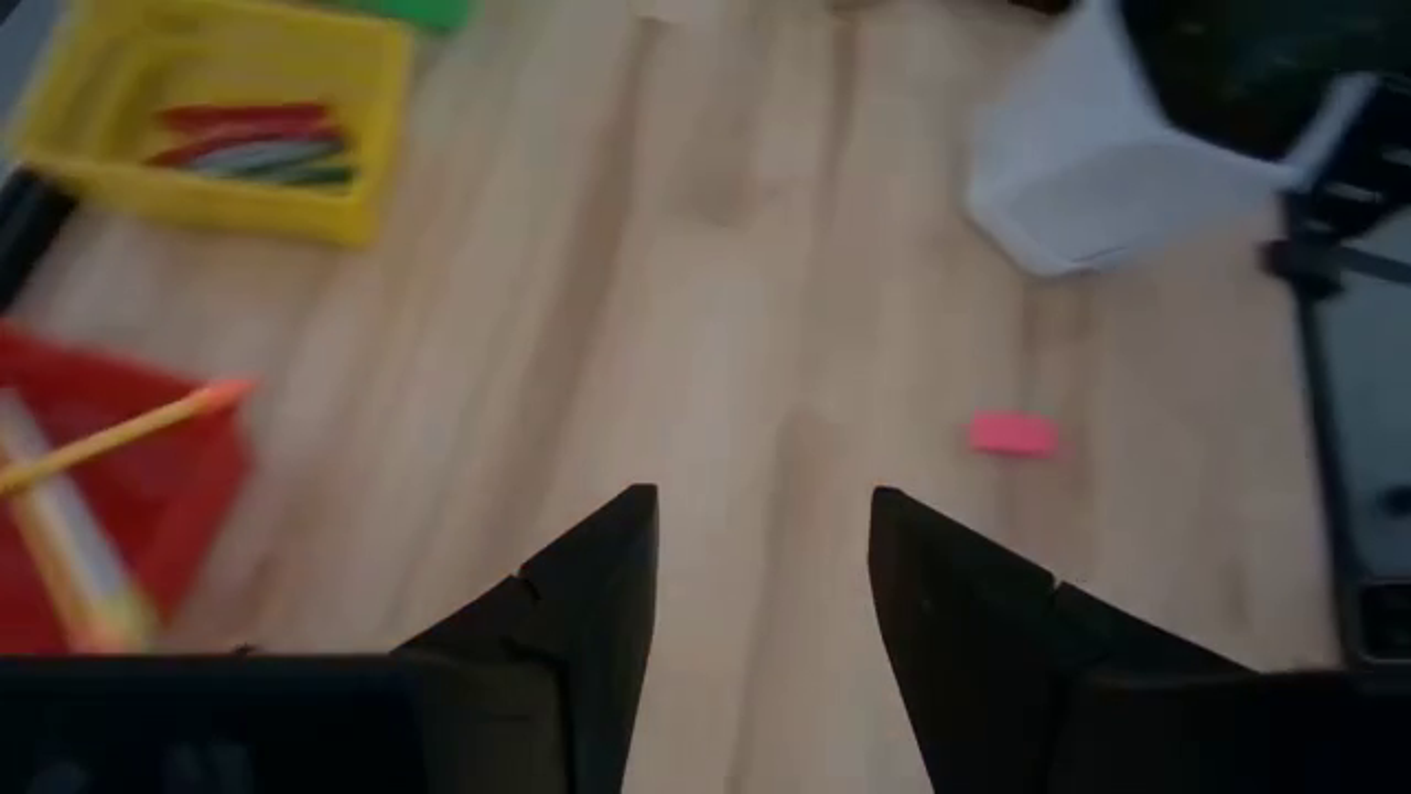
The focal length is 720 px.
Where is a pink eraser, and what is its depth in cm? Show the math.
Pixel: (1006, 431)
Edge pixels: (968, 428), (1054, 438)
Size in pixels = √((1054 - 968)² + (438 - 428)²) = 87 px
Real size ≈ 5.2 cm
Depth = focal length × real size / size in pixels = 720 × 5.2 / 87 = 43.0 cm
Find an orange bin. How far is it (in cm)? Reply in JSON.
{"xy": [159, 486], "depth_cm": 32.0}
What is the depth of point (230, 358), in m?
0.35
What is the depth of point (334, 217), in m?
0.34
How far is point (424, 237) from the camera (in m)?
0.39
